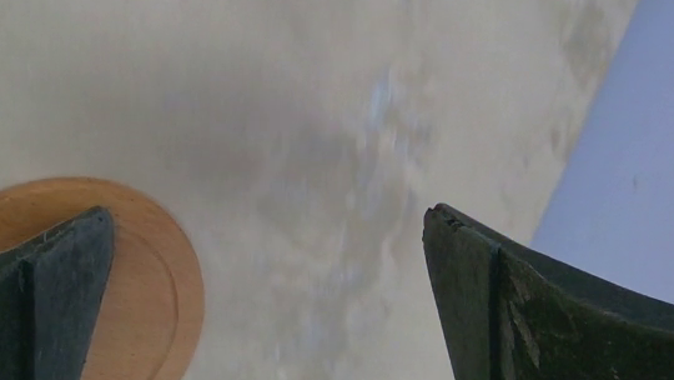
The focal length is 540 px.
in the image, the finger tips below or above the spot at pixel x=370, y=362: Above.
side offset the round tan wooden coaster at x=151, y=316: 0.036 m left.
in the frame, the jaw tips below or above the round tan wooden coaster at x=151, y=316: Above.
